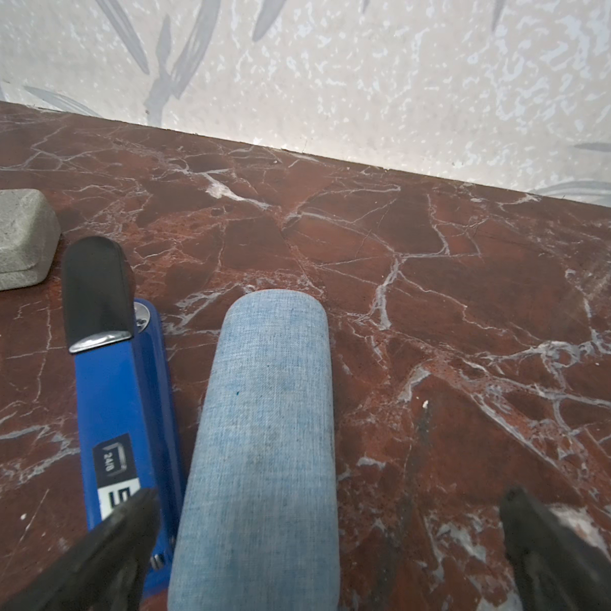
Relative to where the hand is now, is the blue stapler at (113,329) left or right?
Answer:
Left.
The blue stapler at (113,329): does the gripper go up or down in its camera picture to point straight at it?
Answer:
Up.
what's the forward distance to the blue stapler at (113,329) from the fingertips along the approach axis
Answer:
3 inches.
